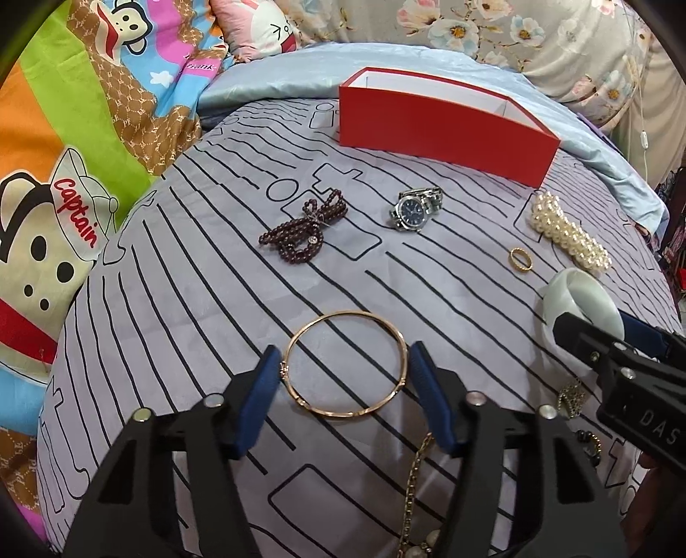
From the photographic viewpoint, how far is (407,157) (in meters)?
0.238

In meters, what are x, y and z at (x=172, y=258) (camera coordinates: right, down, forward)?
(-0.120, -0.014, 0.157)

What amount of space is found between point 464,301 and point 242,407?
5.03 inches

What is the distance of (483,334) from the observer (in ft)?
0.425

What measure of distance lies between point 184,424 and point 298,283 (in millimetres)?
100

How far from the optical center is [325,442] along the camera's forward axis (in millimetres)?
100

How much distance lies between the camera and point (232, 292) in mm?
144

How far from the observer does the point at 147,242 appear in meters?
0.165

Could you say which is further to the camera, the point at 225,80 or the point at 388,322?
the point at 225,80

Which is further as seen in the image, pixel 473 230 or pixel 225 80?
pixel 225 80

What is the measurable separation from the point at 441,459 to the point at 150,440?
114 millimetres

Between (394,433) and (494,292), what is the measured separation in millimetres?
104

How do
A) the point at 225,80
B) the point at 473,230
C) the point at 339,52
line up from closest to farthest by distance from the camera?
1. the point at 473,230
2. the point at 225,80
3. the point at 339,52

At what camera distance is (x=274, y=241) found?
6.46 inches

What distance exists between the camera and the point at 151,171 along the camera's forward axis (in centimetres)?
30.7

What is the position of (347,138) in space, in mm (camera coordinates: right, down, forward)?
(5, -142, 241)

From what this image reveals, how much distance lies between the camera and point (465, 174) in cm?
21.7
